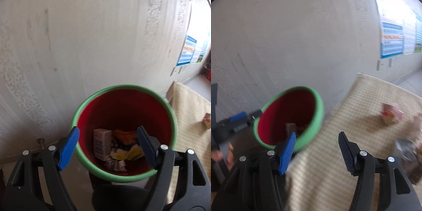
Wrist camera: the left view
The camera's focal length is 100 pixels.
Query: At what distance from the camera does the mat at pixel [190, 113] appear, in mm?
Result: Roughly 252 mm
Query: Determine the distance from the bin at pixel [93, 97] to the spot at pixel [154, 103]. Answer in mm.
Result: Roughly 168 mm
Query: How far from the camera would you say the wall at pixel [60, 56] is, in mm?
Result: Roughly 241 mm
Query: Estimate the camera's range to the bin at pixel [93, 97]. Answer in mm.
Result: Roughly 263 mm
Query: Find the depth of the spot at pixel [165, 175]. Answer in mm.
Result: Roughly 43 mm
